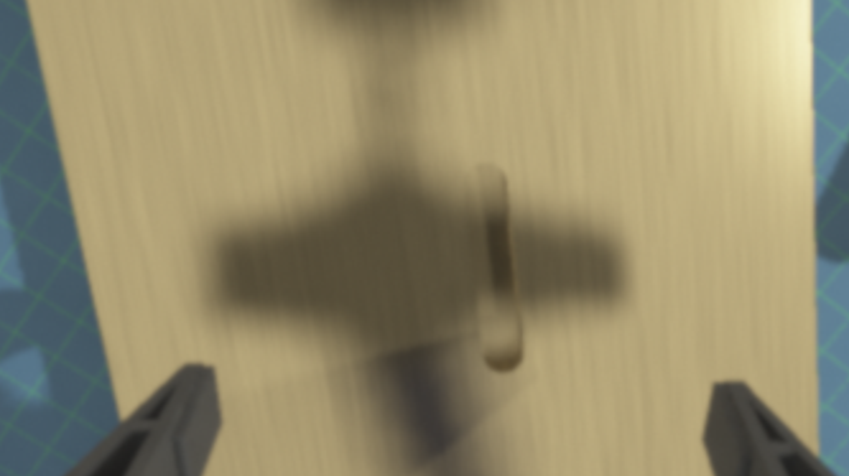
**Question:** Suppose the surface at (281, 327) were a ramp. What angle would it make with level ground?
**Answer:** about 0°

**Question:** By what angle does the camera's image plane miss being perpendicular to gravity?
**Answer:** about 16°

